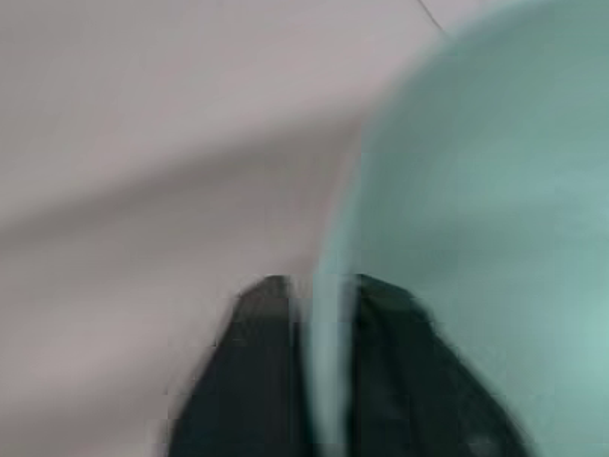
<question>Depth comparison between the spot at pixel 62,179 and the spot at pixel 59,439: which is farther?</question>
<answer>The spot at pixel 62,179.</answer>
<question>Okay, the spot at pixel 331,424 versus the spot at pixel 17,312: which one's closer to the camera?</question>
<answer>The spot at pixel 331,424.</answer>
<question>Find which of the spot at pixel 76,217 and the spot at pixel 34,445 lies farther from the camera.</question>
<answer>The spot at pixel 76,217.</answer>
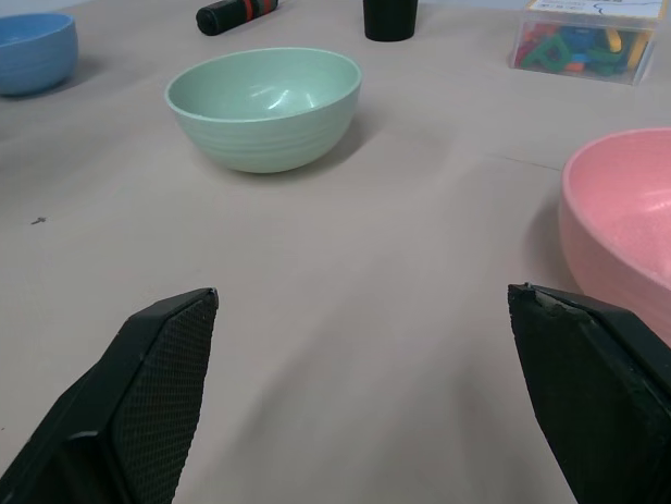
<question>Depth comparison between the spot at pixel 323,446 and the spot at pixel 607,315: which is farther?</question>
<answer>The spot at pixel 323,446.</answer>
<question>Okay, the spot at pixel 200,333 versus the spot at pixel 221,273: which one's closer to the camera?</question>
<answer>The spot at pixel 200,333.</answer>
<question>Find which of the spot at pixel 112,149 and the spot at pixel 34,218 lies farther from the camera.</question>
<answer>The spot at pixel 112,149.</answer>
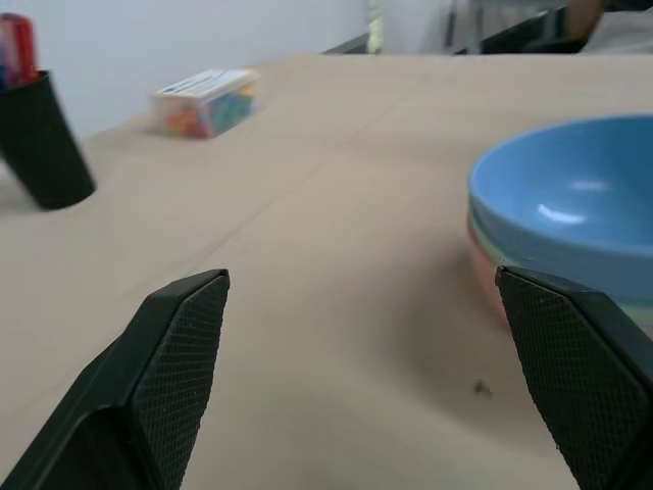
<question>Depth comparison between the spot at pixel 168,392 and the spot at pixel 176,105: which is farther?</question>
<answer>The spot at pixel 176,105.</answer>
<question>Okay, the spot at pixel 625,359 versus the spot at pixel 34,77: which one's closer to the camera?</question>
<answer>The spot at pixel 625,359.</answer>
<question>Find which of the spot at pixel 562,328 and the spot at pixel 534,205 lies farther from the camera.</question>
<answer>The spot at pixel 534,205.</answer>
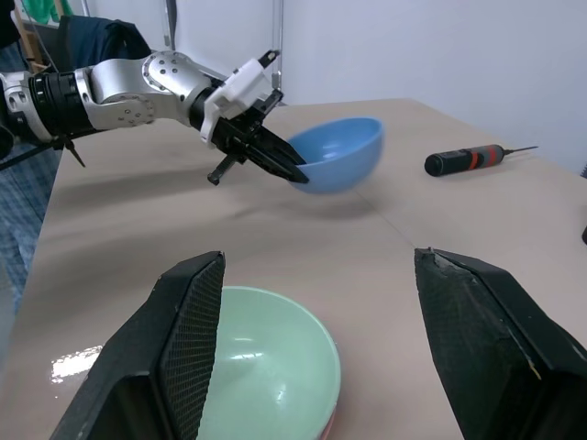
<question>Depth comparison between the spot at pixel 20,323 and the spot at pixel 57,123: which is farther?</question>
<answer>The spot at pixel 57,123.</answer>
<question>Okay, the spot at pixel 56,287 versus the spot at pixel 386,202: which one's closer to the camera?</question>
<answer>The spot at pixel 56,287.</answer>
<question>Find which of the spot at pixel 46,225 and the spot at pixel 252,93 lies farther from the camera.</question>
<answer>The spot at pixel 46,225.</answer>
